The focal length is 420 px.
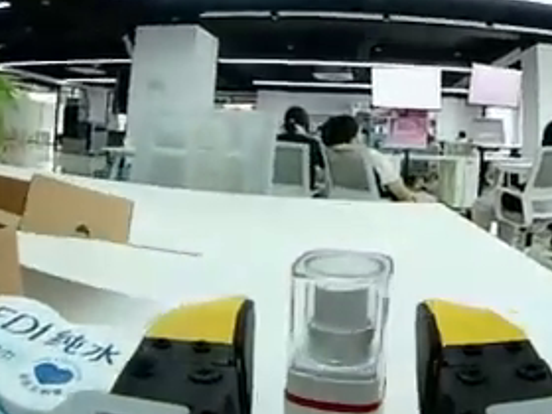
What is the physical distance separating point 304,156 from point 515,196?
1.426 m

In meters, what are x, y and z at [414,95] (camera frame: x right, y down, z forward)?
(1.097, -0.859, 3.061)

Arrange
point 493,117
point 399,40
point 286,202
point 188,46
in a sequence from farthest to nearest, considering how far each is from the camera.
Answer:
point 188,46 > point 399,40 > point 493,117 > point 286,202

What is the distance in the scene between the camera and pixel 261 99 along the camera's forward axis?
4.564 m

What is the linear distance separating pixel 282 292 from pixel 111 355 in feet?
0.958

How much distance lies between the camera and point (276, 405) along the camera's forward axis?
0.766ft

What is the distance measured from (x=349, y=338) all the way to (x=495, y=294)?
1.219 ft

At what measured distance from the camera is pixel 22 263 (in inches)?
16.45

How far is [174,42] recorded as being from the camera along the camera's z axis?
194.49 inches

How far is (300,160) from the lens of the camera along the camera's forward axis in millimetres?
2685

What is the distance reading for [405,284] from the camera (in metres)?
0.450

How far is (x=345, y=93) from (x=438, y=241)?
397.1 cm

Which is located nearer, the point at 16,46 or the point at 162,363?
the point at 162,363

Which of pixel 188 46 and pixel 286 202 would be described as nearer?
pixel 286 202

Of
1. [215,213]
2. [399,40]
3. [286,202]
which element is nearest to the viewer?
[215,213]

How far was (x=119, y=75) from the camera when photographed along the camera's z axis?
480.1 cm

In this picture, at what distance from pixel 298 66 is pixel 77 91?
2.900 metres

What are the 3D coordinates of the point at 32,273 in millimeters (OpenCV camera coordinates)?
(-266, 86, 398)

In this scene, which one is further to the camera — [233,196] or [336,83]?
[336,83]

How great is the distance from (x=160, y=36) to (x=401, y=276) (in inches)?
206.33

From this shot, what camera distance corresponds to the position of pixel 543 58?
13.362ft

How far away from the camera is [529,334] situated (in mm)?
297

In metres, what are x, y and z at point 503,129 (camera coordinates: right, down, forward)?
(1.912, -0.591, 3.083)
